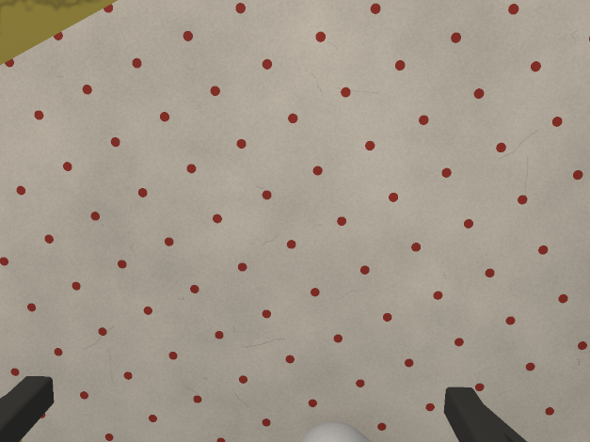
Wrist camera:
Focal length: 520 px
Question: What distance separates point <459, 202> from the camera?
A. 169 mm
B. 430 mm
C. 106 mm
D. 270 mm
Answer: A

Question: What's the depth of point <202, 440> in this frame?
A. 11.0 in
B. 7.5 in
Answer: B

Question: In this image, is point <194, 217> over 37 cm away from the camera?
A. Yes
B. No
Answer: B

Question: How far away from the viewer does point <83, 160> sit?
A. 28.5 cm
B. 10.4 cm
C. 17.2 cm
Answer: C

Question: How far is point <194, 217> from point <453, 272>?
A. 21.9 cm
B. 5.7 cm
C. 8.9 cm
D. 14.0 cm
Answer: C

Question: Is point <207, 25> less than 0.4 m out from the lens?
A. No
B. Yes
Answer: B

